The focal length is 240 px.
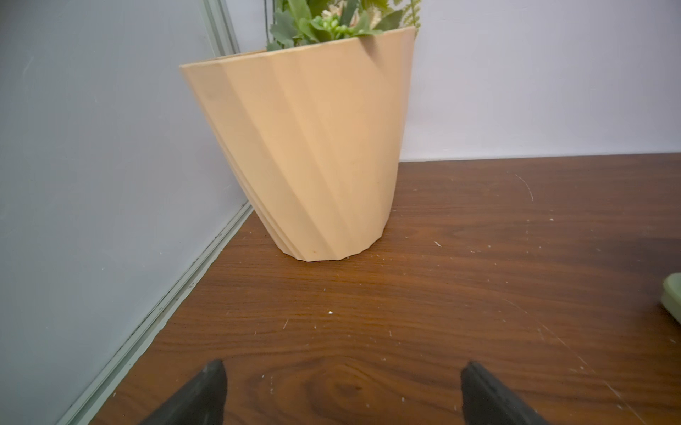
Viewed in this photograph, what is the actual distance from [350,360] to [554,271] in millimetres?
202

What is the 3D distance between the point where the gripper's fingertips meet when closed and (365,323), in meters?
0.117

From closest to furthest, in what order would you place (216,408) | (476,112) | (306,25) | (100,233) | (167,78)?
(216,408), (306,25), (100,233), (167,78), (476,112)

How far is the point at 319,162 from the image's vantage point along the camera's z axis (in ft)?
0.595

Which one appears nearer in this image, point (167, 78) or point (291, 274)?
point (291, 274)

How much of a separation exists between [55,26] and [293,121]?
0.260 metres

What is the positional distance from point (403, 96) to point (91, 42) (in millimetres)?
320

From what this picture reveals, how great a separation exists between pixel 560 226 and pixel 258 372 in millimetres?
338

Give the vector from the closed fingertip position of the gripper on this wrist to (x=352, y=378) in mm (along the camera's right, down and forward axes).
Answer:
(8, 51, 81)

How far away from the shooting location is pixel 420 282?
0.233 meters

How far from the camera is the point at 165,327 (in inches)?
9.22

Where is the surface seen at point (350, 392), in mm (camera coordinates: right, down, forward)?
(7, 107, 169)

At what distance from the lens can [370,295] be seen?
22.9 cm

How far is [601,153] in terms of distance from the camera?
0.401 metres

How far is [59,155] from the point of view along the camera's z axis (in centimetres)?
22.1

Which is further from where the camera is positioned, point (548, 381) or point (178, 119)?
point (178, 119)

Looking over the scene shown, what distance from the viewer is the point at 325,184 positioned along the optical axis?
196 mm

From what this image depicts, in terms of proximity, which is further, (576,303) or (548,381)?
(576,303)

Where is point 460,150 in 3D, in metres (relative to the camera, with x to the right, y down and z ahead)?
(0.224, -0.140, 0.446)

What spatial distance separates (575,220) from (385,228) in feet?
0.702

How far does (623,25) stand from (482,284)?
1.300ft

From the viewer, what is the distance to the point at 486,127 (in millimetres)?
417

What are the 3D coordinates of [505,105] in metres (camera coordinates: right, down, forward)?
(0.271, -0.194, 0.393)

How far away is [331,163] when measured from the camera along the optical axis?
185mm

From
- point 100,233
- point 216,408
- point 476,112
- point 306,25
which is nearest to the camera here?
point 216,408

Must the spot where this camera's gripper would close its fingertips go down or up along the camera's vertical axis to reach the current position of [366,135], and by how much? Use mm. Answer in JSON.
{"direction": "up", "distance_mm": 119}

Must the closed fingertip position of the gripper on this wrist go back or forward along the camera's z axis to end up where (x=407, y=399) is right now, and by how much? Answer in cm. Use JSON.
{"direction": "forward", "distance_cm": 6.6}
